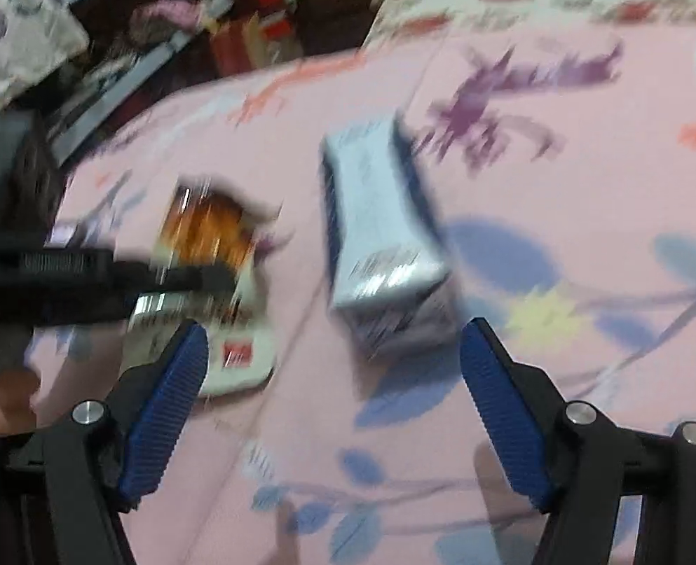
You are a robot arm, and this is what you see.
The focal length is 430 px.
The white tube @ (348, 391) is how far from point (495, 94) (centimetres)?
no white tube visible
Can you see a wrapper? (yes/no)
yes
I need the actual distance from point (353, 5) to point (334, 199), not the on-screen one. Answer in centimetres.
188.1 centimetres
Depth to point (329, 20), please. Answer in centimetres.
173.3 centimetres
